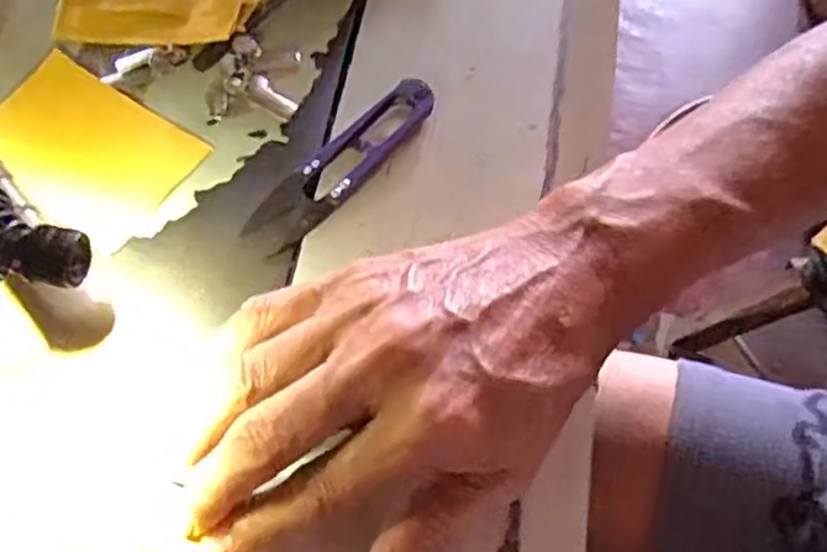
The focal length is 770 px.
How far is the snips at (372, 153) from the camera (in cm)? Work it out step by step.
Opposite edges: (253, 235), (420, 79)
Real size: about 9.5 cm
Apparent size = sqrt((420 - 253)^2 + (235 - 79)^2) = 229 px
Depth = focal length * real size / apparent size = 770 * 9.5 / 229 = 31.9 cm
